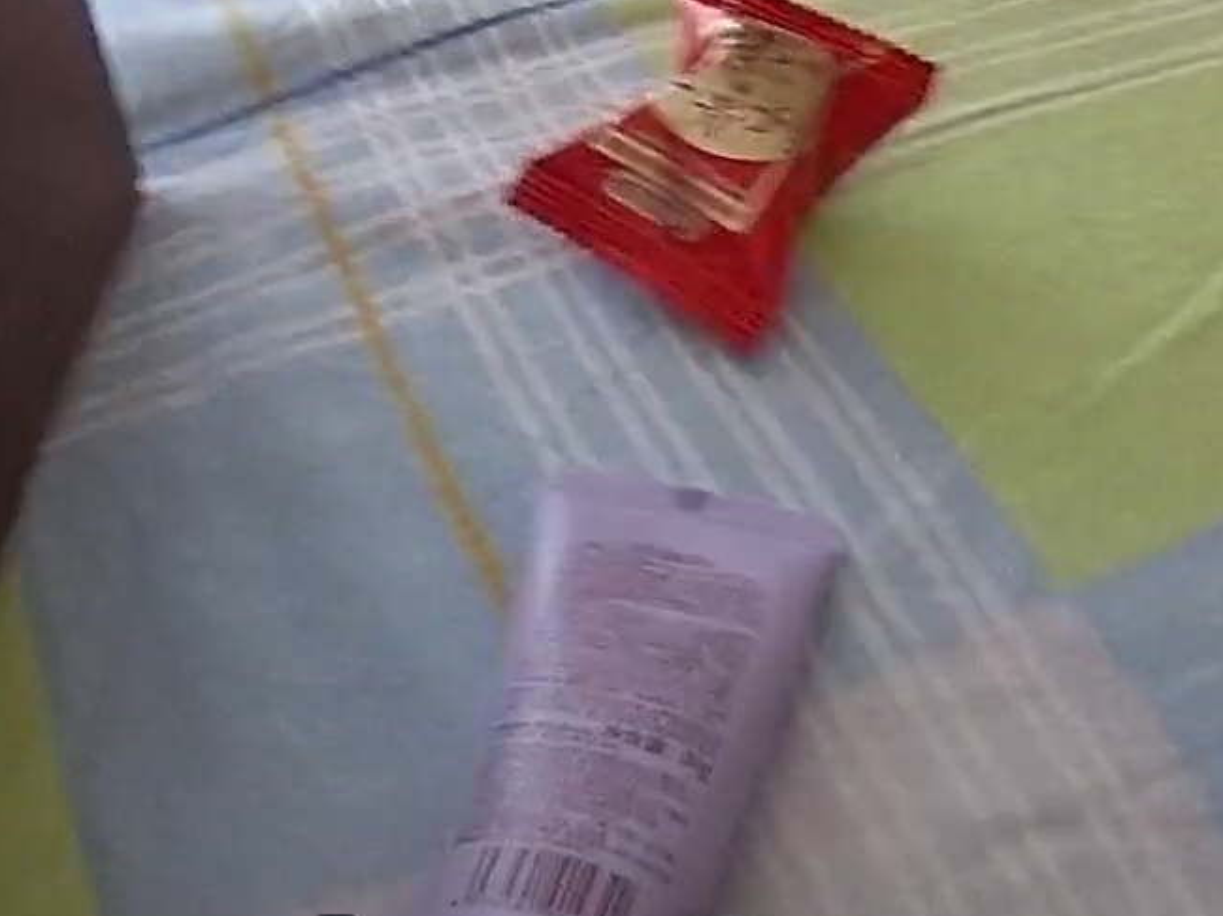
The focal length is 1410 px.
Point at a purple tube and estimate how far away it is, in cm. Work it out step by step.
Location: (662, 609)
Edge pixels: (471, 817), (715, 896)
Size in the image = sqrt((715 - 471)^2 + (896 - 817)^2) = 256 px
True size: about 2.8 cm
Distance = focal length * true size / size in the image = 1410 * 2.8 / 256 = 15.4 cm
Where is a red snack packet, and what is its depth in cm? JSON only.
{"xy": [694, 193], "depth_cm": 22.6}
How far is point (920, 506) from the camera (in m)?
0.21
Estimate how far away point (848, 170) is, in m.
0.26
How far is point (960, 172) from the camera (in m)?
0.25
